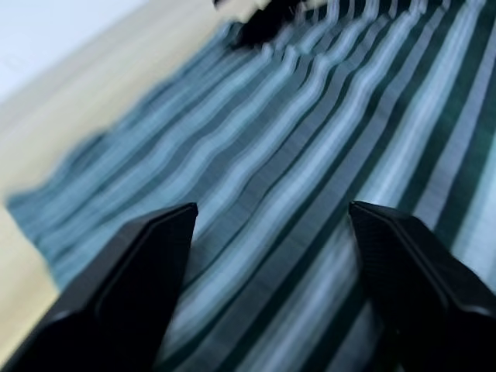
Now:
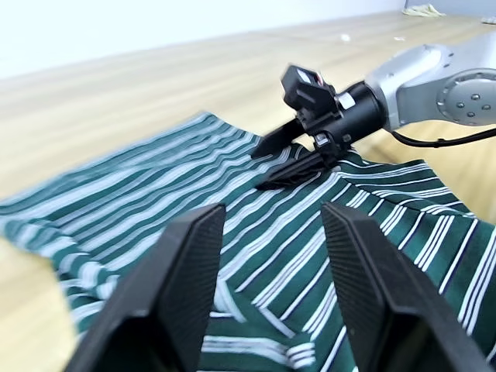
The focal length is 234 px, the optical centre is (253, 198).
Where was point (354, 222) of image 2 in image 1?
on the gripper
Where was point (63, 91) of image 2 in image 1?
[62, 70]
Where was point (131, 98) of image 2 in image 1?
[128, 46]
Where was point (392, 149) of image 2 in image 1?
out of view
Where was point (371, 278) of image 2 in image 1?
on the gripper
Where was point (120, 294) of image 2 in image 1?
on the gripper
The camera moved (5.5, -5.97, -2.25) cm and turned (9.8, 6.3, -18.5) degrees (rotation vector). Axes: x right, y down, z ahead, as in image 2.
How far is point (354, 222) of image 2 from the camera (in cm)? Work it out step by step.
Match in image 1: it moves with the camera, so can't triangulate
Depth ≈ 7.1 cm
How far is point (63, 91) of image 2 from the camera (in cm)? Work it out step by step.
Match in image 1: (62, 70)
Lens distortion: small
Without the rotation = (62, 70) rotated by (-9.8, -6.3, 18.5) degrees = (83, 54)
Disparity in y = 54 - 91 = -37 px
Pixels from centre = 54 - 198 = -144 px
Depth = (focal length * move down - pixels from centre * move ahead) / disparity = (234 * (-5.97) - (-144) * (-2.25)) / (-37) = (-1396.98 - 324) / (-37) = -1720.98 / (-37) = 46.5 cm
